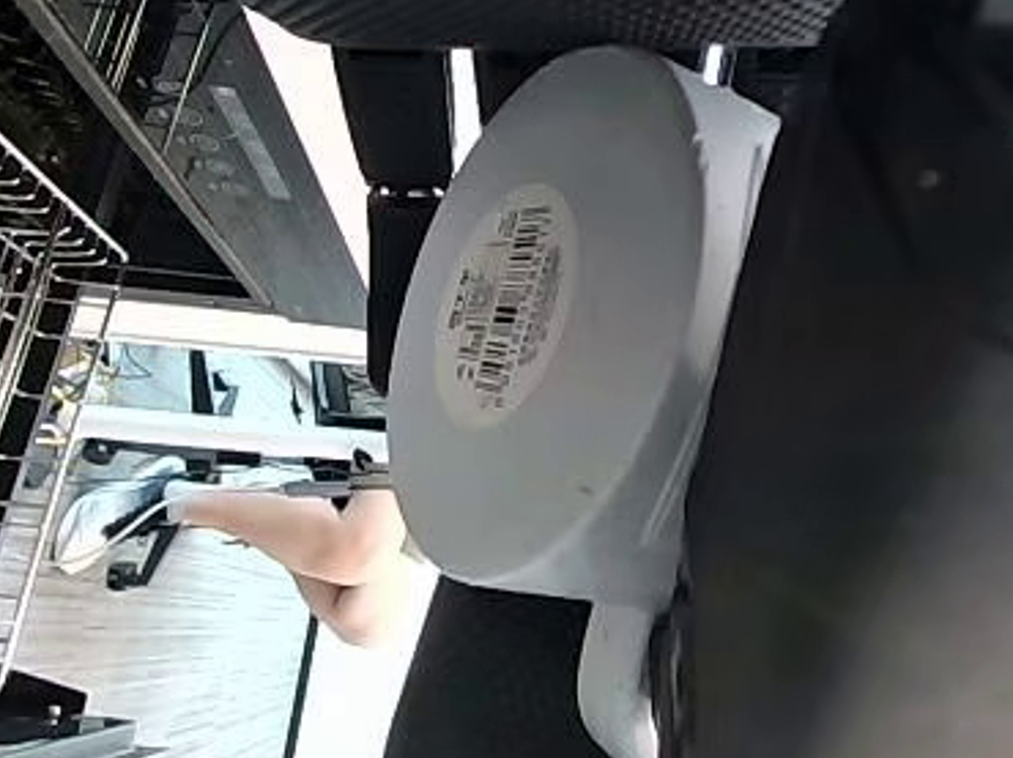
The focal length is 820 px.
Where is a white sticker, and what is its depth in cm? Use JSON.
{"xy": [505, 305], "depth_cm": 9.2}
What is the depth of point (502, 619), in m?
0.10
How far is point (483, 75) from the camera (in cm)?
12.0
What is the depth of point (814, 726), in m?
0.06
